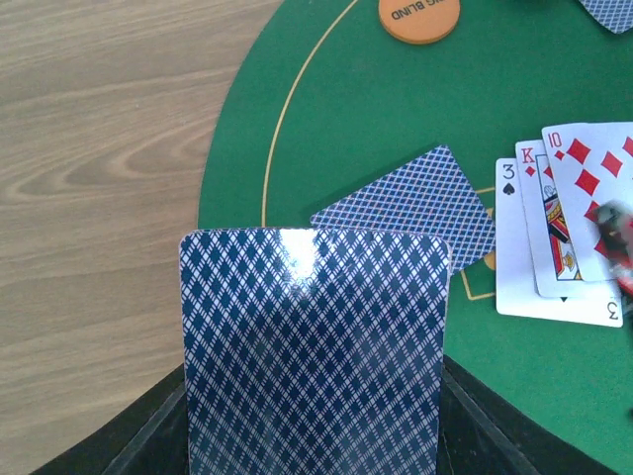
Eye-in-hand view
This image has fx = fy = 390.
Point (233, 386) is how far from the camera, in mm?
Approximately 80 millimetres.
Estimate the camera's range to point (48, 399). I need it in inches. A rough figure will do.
About 8 inches from the camera.
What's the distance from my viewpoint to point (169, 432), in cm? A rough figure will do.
7 centimetres.
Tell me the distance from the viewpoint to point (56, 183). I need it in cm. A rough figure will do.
Close to 22 centimetres.
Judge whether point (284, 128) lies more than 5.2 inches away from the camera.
yes
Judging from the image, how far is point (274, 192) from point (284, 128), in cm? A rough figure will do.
4 centimetres or so.
